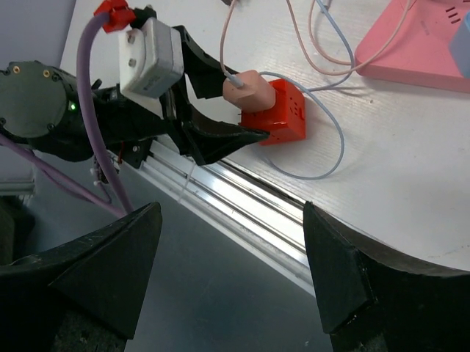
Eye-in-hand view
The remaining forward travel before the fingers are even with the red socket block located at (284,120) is 16.2 cm.
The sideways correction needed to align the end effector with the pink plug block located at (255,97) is 1.8 cm to the right.
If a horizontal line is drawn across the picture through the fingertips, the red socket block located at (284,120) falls above it.
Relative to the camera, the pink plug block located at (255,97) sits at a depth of 29.4 cm.
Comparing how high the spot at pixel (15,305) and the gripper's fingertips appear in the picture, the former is lower.
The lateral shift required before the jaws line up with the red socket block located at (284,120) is 5.1 cm to the right.
